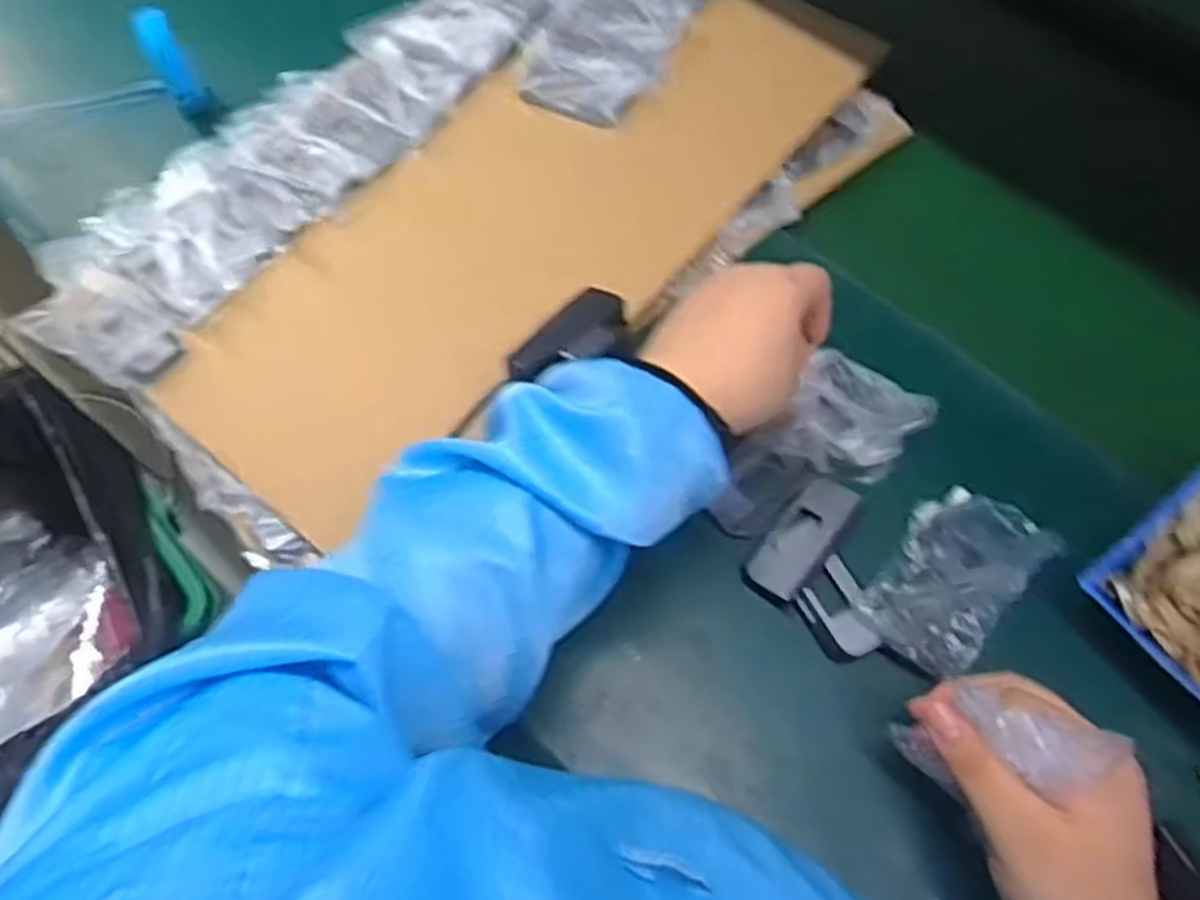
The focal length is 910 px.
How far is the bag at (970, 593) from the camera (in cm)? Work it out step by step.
Edge pixels: (1009, 504), (903, 659)
Real size: about 10.0 cm
Size in pixels = sqrt((1009 - 903)^2 + (659 - 504)^2) = 188 px
Distance from the camera = focal length * real size / size in pixels = 910 * 10.0 / 188 = 48.4 cm
